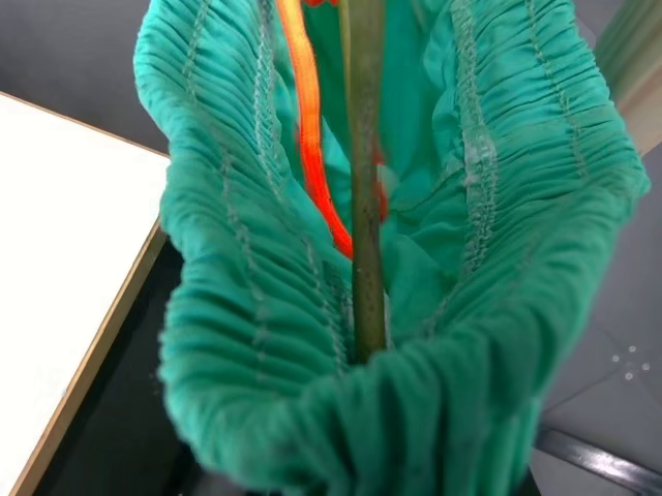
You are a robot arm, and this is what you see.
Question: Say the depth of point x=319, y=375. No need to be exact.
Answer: 93 mm

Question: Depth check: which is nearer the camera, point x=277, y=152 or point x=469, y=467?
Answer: point x=469, y=467

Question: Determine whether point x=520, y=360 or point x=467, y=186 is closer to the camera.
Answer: point x=520, y=360

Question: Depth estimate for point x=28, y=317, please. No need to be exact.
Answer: 281 mm

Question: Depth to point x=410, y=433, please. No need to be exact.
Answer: 72 mm

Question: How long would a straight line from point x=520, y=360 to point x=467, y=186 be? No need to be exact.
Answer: 52 mm

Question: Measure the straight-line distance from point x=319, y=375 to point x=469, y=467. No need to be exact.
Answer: 36 mm

